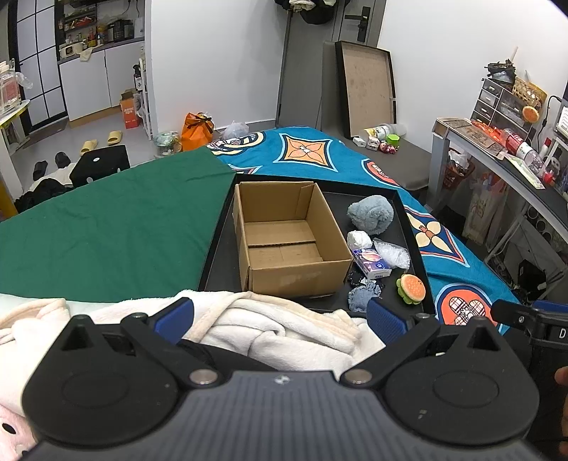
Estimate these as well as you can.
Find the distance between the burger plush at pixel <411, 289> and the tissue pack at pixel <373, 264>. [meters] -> Straight line: 0.08 meters.
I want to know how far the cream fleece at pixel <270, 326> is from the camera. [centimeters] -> The depth is 30 centimeters.
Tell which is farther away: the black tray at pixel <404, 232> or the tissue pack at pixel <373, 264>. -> The black tray, I'd say.
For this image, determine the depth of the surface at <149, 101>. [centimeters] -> I'd estimate 130 centimeters.
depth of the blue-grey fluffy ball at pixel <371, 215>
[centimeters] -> The blue-grey fluffy ball at pixel <371, 215> sits about 47 centimeters away.
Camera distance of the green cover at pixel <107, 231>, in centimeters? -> 47 centimeters from the camera.
